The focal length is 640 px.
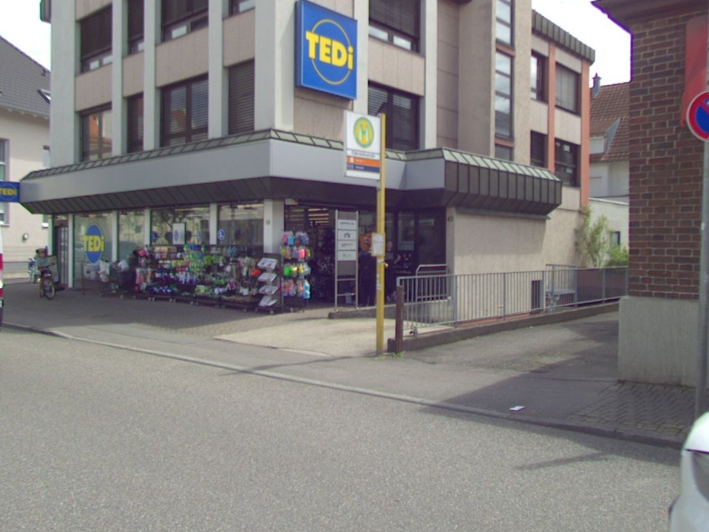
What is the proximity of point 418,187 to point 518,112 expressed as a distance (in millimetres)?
7564

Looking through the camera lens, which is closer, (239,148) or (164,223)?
(239,148)

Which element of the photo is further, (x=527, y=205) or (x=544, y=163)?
(x=544, y=163)

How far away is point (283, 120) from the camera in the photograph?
49.2 ft

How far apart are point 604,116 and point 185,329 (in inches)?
1469

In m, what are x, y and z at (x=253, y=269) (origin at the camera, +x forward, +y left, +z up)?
(14.84, 2.35, -0.06)

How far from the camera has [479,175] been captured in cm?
1719

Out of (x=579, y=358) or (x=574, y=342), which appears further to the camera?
(x=574, y=342)

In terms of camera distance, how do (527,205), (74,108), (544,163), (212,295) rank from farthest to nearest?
(544,163), (74,108), (527,205), (212,295)

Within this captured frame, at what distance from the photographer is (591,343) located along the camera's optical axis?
1076 cm

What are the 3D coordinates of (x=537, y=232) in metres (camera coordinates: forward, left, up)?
(20.68, -5.90, 1.05)

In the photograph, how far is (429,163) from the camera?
53.2ft

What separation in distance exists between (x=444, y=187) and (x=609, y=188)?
27.3 m

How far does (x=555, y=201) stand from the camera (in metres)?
20.8

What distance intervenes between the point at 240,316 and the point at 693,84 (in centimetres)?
1039

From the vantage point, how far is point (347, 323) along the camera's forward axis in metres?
13.5

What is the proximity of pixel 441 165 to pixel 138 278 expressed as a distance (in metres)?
8.91

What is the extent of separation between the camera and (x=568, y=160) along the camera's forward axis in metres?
27.7

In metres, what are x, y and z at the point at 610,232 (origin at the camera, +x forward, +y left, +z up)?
(28.00, -11.18, 1.44)

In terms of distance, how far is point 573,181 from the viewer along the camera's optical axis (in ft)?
92.3

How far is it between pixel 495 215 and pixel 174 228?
9066 millimetres

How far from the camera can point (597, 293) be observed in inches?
620

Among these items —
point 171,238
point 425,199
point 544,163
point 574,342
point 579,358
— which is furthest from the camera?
point 544,163
